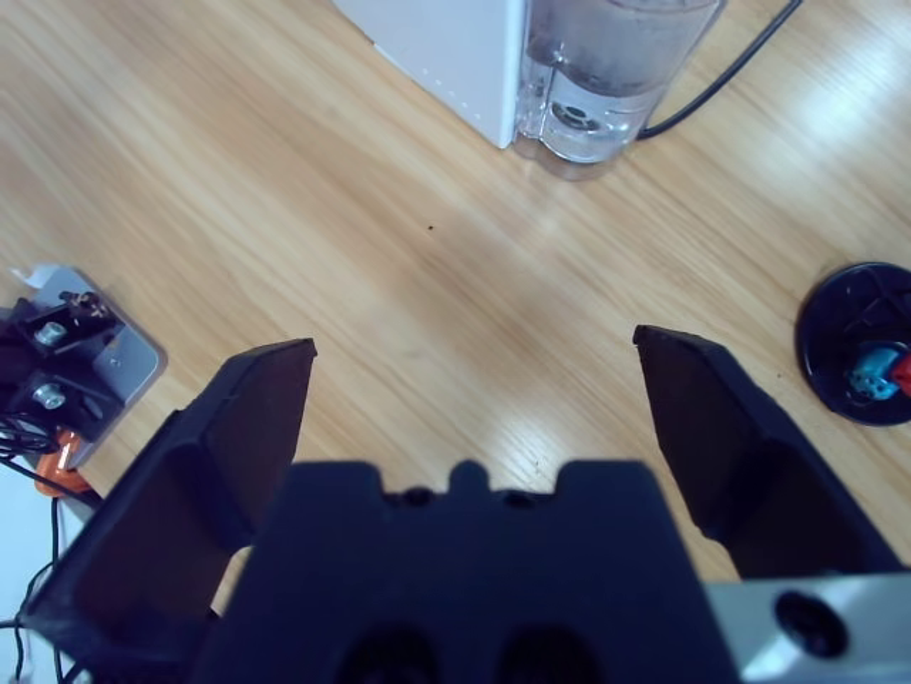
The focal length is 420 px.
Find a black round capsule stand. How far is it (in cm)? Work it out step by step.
Pixel: (861, 344)
Edge pixels: (853, 265), (853, 419)
Size in pixels = 419 - 265 = 154 px
True size ≈ 10.3 cm
Depth = focal length · true size / size in pixels = 420 · 10.3 / 154 = 28.1 cm
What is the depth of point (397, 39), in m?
0.28
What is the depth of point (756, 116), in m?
0.30
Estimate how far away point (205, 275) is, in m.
0.31
